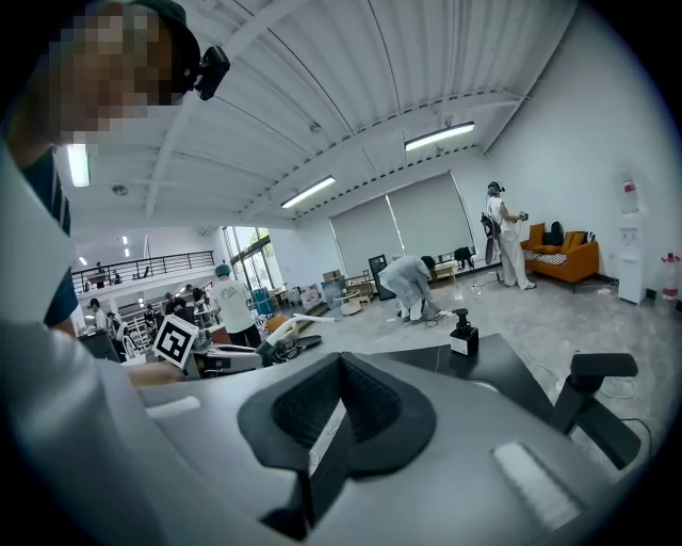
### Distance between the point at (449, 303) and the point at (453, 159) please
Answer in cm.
Roughly 351 centimetres

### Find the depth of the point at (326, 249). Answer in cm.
Roughly 477 centimetres

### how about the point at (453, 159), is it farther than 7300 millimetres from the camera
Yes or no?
No

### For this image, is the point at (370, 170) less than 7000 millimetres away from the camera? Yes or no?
Yes

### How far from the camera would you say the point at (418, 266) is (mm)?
Roughly 2040 millimetres

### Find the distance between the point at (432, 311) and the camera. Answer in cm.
Roughly 231 centimetres

